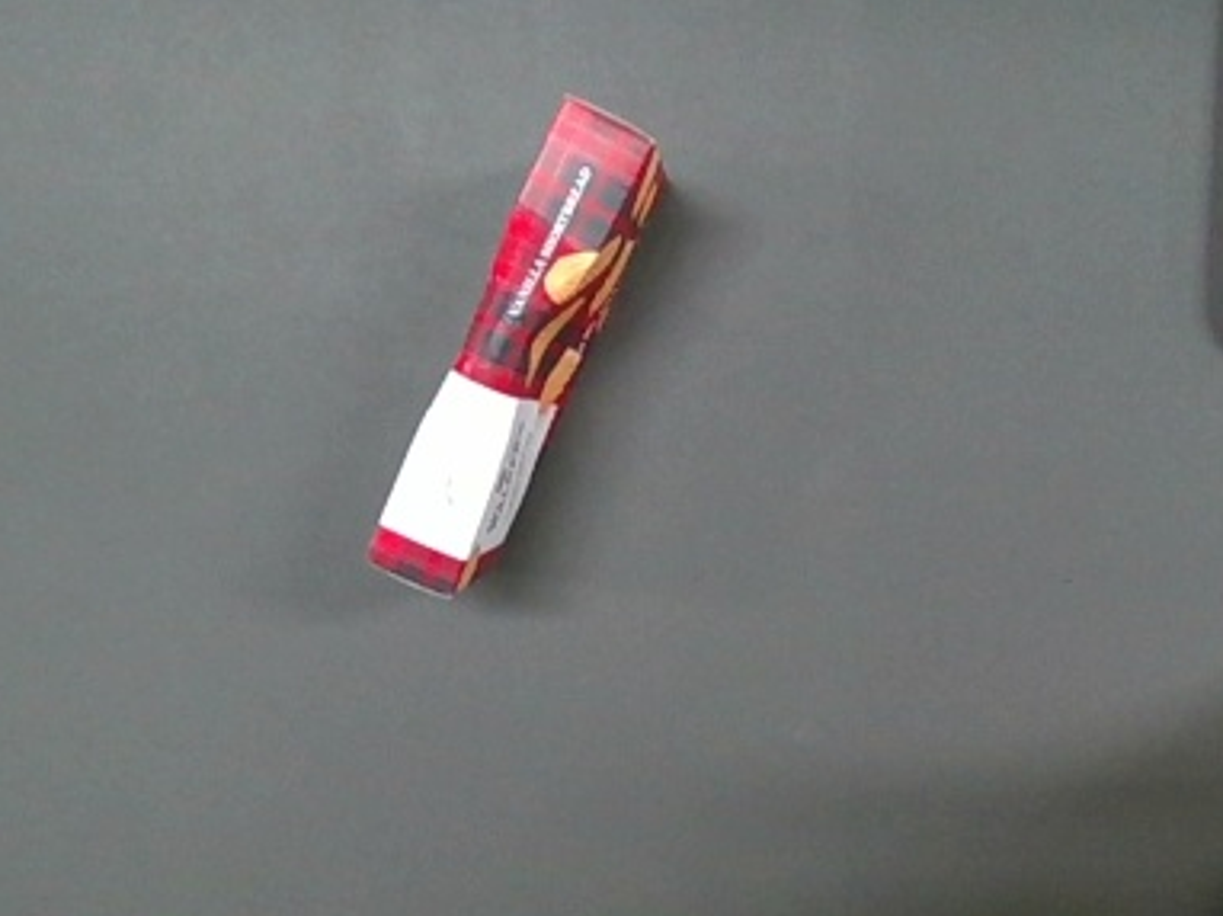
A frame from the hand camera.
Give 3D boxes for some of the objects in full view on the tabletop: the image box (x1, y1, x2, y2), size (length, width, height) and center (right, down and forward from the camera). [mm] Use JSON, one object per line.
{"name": "red snack box", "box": [371, 96, 666, 596], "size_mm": [206, 49, 106], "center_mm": [-37, -42, 572]}

